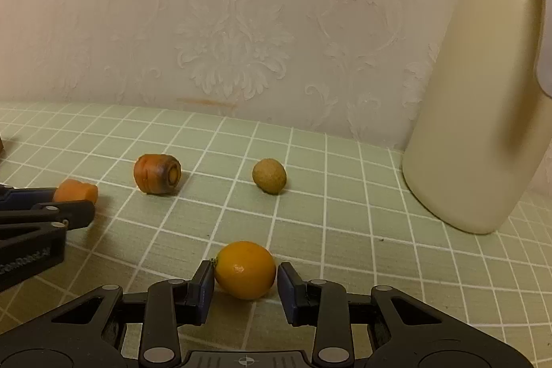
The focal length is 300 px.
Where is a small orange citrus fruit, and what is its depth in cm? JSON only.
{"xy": [245, 270], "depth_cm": 13.5}
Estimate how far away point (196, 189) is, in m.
0.24
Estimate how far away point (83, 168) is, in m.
0.25
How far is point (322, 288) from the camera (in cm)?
9.4
